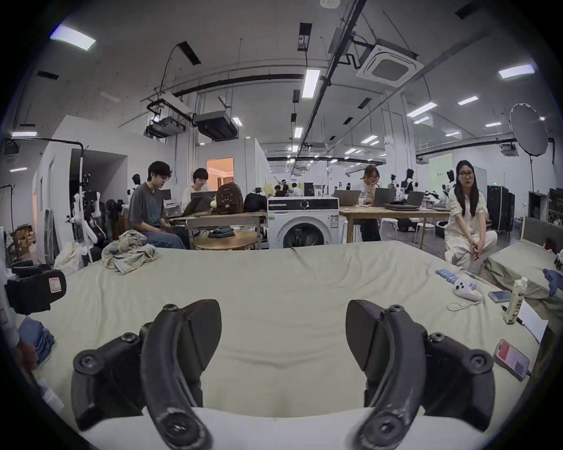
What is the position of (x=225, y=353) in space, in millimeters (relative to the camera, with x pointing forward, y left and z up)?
(262, 114, -258)

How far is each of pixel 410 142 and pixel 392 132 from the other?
89.4 centimetres

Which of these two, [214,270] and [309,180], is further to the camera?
[309,180]

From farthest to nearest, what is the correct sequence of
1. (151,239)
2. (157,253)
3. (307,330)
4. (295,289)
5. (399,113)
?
(399,113) → (151,239) → (157,253) → (295,289) → (307,330)

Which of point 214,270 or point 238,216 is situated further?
point 238,216

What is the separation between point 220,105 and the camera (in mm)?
5447

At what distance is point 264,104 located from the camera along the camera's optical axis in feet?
19.05

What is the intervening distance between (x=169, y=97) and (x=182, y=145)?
2671 mm

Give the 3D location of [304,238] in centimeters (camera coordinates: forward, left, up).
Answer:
(134.7, -18.2, -10.7)

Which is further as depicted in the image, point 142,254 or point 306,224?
point 306,224

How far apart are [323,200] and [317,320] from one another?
1.03m

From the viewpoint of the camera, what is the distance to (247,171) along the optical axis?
19.423 ft

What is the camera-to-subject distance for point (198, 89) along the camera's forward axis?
2.85 meters

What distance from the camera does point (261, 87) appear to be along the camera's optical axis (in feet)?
15.39

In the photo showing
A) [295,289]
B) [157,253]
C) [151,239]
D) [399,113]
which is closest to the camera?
[295,289]

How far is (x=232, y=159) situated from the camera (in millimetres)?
5801

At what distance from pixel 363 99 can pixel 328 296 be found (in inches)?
308.00

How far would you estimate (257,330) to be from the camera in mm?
336

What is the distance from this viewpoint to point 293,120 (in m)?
6.52

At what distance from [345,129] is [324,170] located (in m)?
2.47

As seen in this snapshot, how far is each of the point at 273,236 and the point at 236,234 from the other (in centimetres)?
75.2

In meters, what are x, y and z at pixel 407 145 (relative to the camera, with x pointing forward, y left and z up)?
(5.009, -5.016, 3.172)

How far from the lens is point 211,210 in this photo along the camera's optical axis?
1.42m
